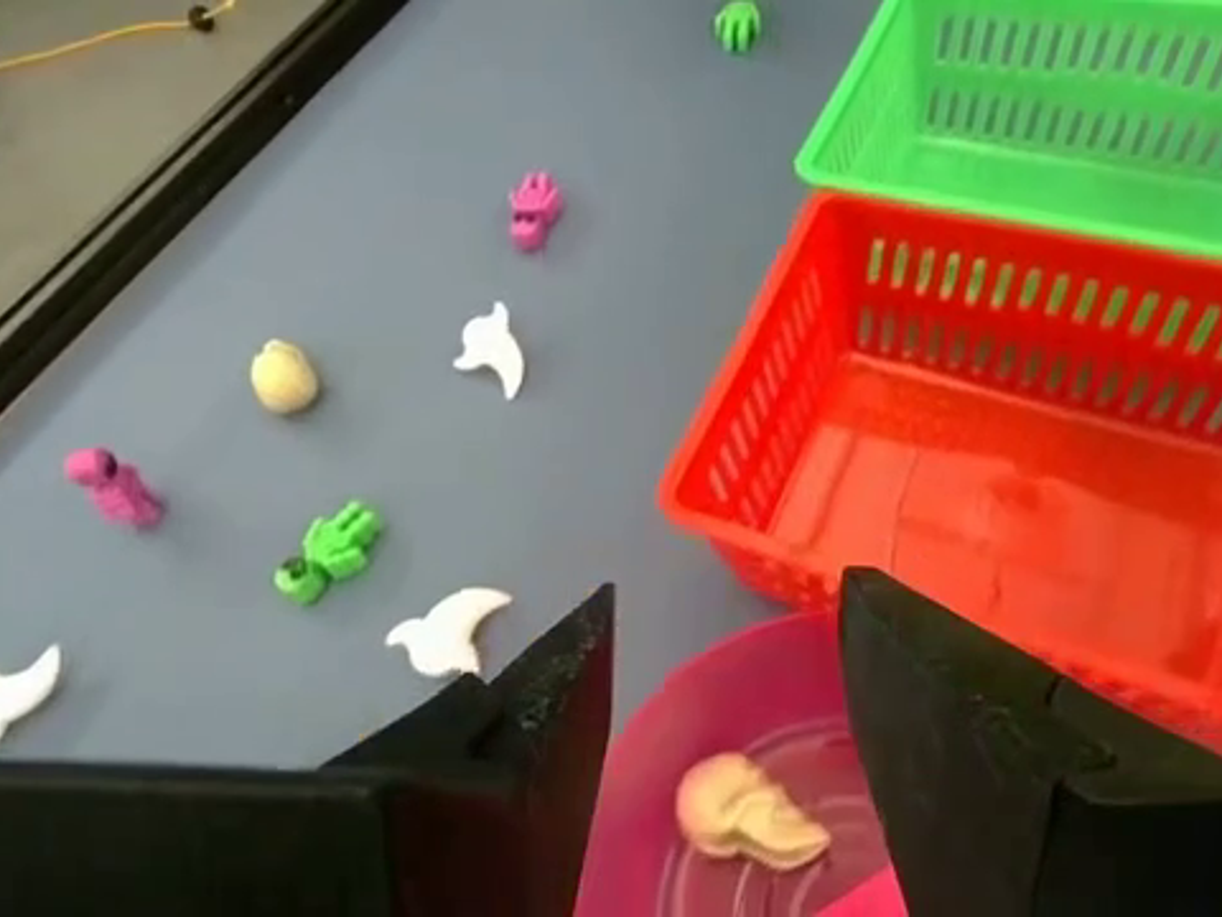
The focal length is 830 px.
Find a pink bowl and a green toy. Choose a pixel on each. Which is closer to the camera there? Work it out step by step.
Pink bowl: at (752, 701), depth: about 19.3 cm
Green toy: at (337, 538), depth: about 25.0 cm
Depths: 19.3 < 25.0
Closer to the camera: pink bowl
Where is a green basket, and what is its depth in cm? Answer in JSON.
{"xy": [1202, 128], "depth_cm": 27.3}
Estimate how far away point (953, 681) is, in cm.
7.3
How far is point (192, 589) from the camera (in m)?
0.262
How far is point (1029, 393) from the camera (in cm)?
24.4
